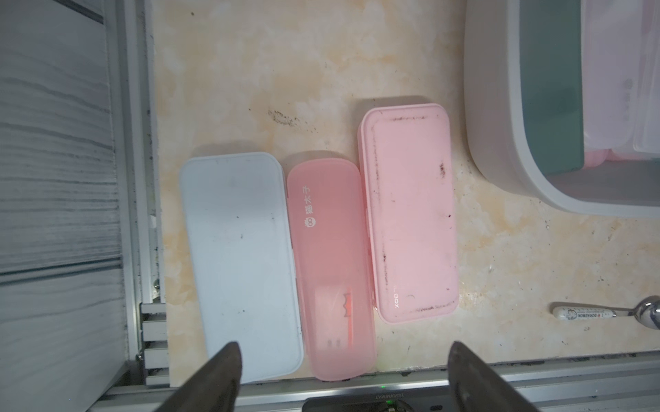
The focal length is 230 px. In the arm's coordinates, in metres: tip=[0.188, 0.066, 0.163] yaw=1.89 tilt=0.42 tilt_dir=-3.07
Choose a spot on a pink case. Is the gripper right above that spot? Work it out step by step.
Pink case: pixel (404, 145)
Going straight down, the gripper lands at: (321, 261)
Gap right in the image ≈ 0.078 m
Gap up in the image ≈ 0.107 m
Image right, in the arm's axes = (cos(yaw), sin(yaw)) = (cos(1.89), sin(1.89)) = (-0.314, 0.949)
Image up, in the arm's axes = (-sin(yaw), cos(yaw)) = (-0.949, -0.314)
Move = gap right · image right + gap up · image up = 0.078 · (-0.314, 0.949) + 0.107 · (-0.949, -0.314) = (-0.126, 0.040) m
Goal = tip + move = (0.188, 0.066) + (-0.126, 0.040) = (0.062, 0.106) m
Length of the move = √((-0.126)² + 0.040²) = 0.132 m
Lined up (within 0.02 m)? 0.132 ≥ 0.02, so no
